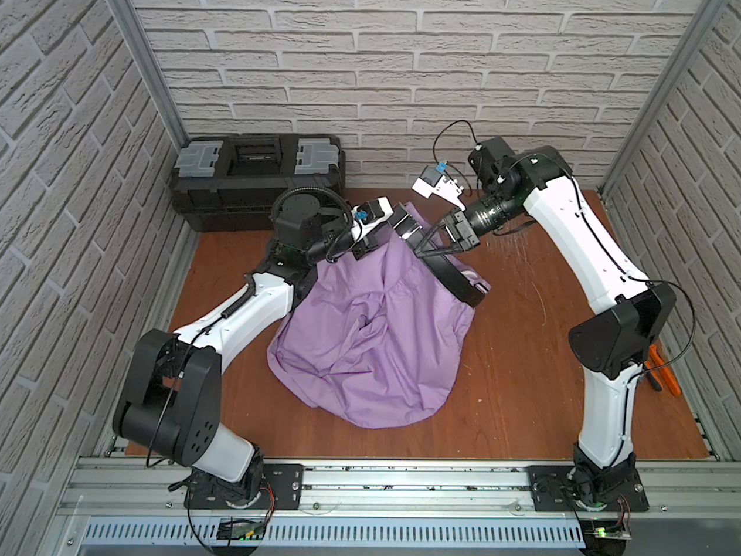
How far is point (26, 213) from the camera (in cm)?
64.9
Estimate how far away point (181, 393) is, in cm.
44.2
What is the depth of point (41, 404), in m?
0.691
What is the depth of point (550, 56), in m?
0.972
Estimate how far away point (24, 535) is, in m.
0.668
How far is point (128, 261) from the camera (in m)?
0.928
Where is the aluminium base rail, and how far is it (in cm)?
(335, 505), 74.1 cm
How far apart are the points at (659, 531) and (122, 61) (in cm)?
134.8
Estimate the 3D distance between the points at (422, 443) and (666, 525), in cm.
43.1
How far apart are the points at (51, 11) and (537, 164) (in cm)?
80.6
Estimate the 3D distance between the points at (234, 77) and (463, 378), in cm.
86.5
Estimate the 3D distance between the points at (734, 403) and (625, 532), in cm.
33.7
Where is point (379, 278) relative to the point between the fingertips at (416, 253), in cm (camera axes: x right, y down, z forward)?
-6.3, 5.7, 13.6
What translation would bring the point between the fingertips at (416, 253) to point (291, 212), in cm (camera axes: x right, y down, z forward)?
-19.3, -6.7, -6.9
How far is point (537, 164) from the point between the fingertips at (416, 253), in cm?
23.8
